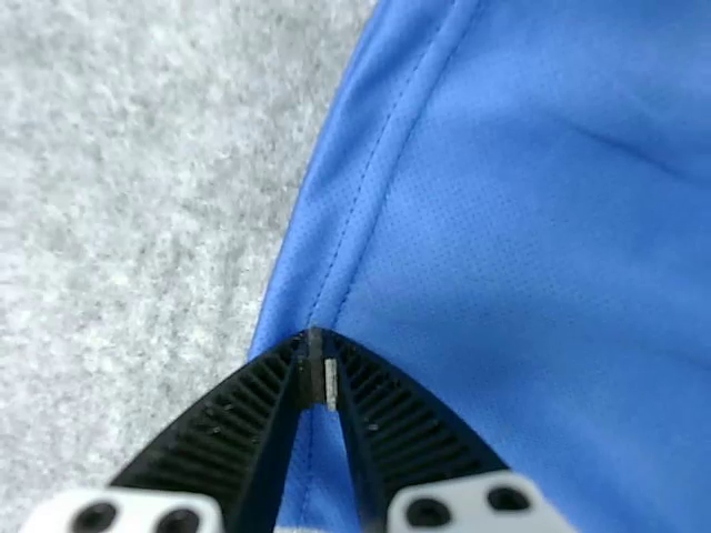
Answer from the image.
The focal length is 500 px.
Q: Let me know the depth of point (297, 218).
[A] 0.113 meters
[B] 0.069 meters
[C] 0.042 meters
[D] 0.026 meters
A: A
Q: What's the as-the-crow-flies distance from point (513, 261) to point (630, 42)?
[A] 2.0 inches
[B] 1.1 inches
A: A
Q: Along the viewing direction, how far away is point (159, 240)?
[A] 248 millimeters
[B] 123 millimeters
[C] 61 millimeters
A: B
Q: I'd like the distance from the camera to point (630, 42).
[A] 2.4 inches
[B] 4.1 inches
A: B
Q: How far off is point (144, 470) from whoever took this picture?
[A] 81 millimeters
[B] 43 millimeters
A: A
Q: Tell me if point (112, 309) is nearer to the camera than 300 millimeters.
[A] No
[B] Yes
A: B
